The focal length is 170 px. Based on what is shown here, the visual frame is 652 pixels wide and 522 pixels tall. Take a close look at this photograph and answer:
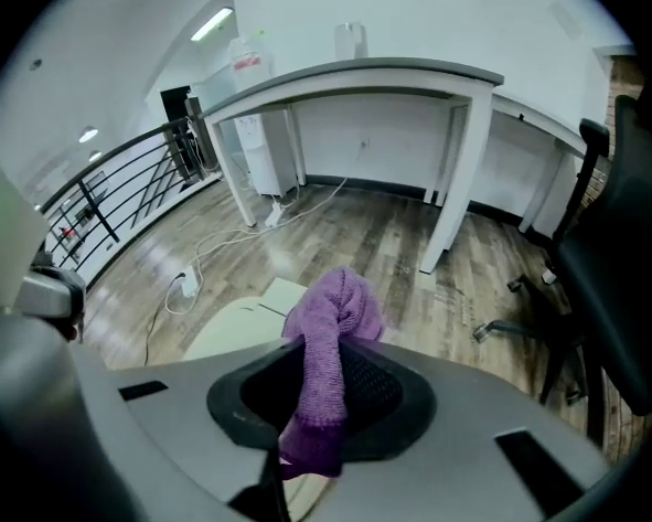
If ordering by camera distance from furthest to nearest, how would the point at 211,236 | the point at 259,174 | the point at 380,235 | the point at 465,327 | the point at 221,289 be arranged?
1. the point at 259,174
2. the point at 211,236
3. the point at 380,235
4. the point at 221,289
5. the point at 465,327

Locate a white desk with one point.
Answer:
[408,83]

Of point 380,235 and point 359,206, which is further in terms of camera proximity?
point 359,206

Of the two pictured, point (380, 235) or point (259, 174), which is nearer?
point (380, 235)

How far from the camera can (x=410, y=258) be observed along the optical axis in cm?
76.7

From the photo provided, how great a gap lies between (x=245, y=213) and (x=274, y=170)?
45.9 cm

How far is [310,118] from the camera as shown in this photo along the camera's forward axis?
105.4cm

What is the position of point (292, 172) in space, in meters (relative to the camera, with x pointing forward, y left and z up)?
(1.385, 0.299, 0.799)

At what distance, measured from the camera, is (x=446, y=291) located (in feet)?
2.040

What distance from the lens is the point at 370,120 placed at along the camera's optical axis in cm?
91.4

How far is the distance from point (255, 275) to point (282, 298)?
63.1cm

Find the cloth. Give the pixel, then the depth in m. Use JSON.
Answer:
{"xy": [327, 357], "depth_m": 0.090}

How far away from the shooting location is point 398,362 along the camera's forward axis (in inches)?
2.59

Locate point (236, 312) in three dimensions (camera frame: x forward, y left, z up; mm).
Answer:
(206, 121, -71)

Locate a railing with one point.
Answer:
(110, 192)

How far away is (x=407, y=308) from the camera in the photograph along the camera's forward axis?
59.9 centimetres

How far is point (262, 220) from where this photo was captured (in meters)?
1.133

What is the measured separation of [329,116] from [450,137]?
84.9cm

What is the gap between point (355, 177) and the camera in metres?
1.274

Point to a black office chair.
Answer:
(608, 258)

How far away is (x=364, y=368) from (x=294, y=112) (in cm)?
160.3
